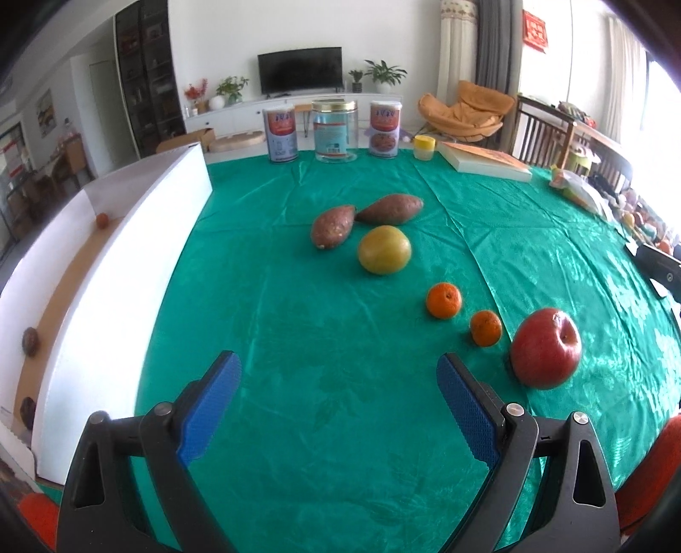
> Judging by depth only, is the spot at pixel (335, 363) nearer to the viewer than the spot at pixel (376, 491)?
A. No
B. Yes
A
> The spot at pixel (516, 173) and the spot at pixel (290, 213): which is further from the camera?
A. the spot at pixel (516, 173)
B. the spot at pixel (290, 213)
A
> Relative to the camera, is the spot at pixel (323, 158) farther off than the spot at pixel (117, 308)?
A. No
B. Yes
B
